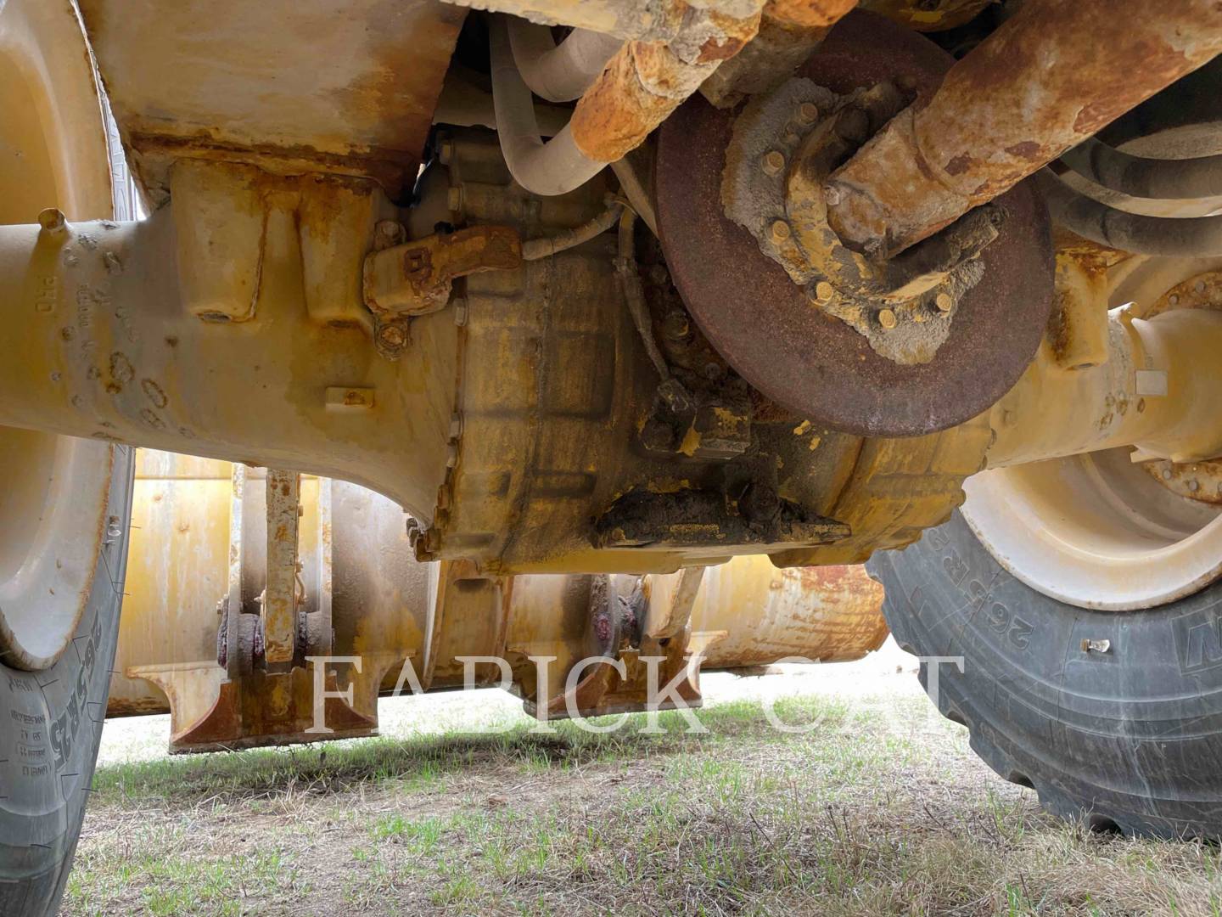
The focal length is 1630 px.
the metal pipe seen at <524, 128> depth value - 1.955 m.
